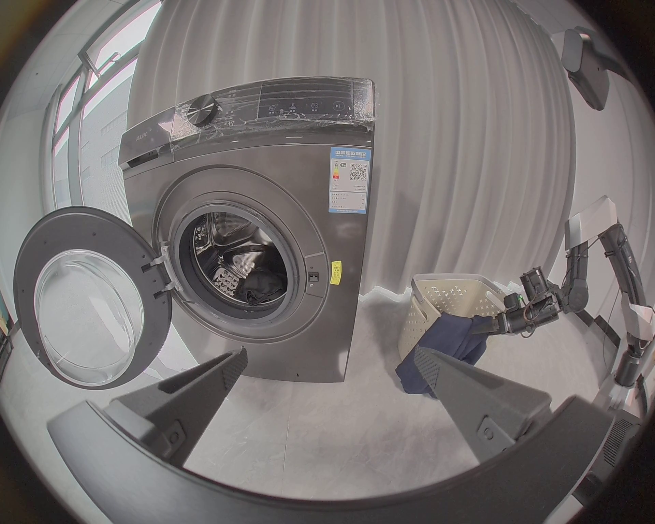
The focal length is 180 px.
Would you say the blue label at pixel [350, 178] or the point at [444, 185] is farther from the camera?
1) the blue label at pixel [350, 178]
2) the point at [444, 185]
2) the point at [444, 185]
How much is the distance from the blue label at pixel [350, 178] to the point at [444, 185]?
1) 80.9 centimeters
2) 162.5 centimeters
1) 80.9 centimeters
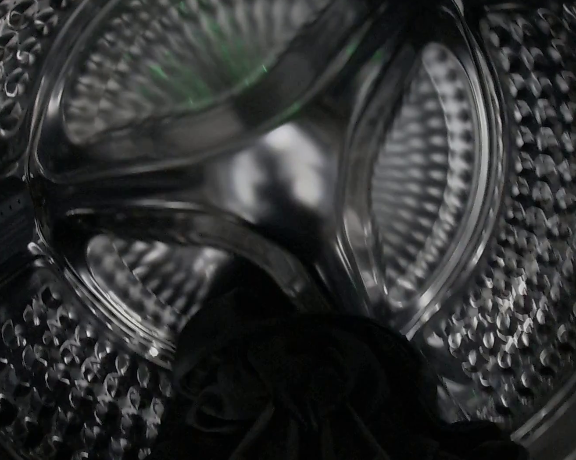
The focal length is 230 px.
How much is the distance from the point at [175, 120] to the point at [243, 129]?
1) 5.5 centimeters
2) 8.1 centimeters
1) 5.5 centimeters
